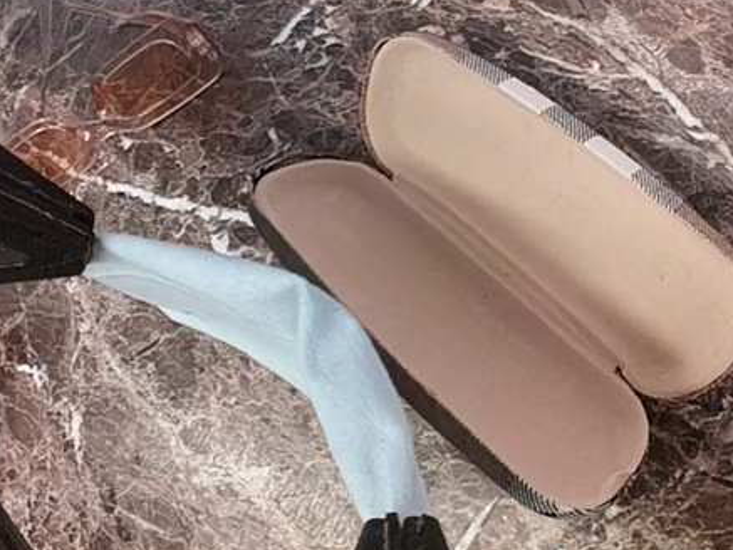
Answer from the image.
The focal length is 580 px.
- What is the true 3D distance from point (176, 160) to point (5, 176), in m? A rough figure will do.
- The distance of point (176, 160) from point (5, 176) is about 0.17 metres.
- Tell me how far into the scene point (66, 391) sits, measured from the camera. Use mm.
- Relative to the camera, point (66, 391) sits at a depth of 266 millimetres.
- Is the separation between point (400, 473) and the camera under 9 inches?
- Yep
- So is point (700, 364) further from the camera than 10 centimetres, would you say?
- Yep
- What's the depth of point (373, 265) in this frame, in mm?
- The camera is separated from point (373, 265) by 182 millimetres.
